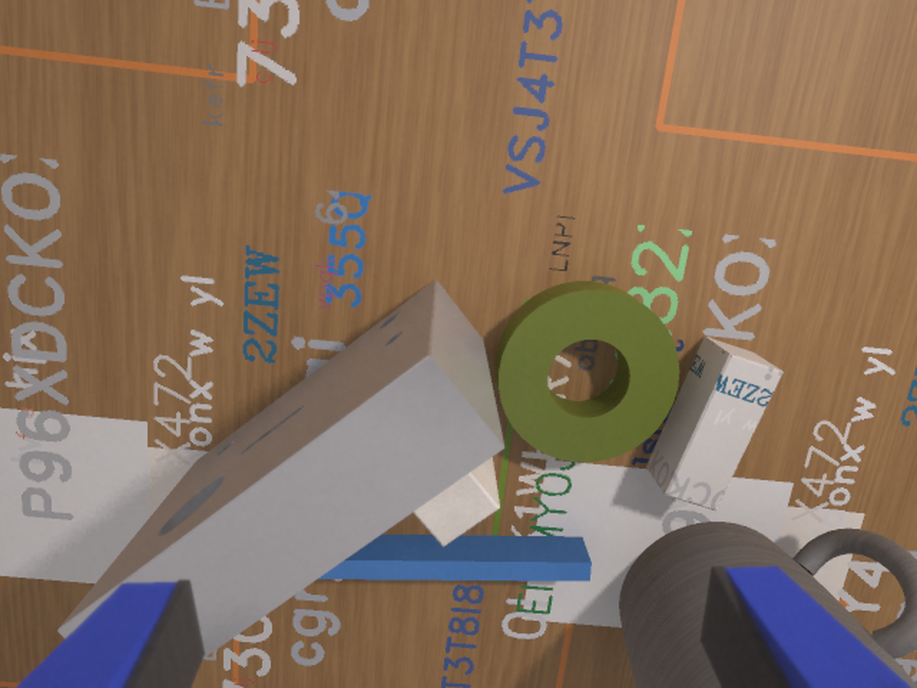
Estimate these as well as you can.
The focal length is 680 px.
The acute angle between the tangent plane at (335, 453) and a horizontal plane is 0 deg.
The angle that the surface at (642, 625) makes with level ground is 86 deg.
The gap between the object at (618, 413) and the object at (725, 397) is 0.9cm.
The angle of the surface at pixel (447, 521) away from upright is 90 deg.
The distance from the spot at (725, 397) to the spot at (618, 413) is 4.0cm.
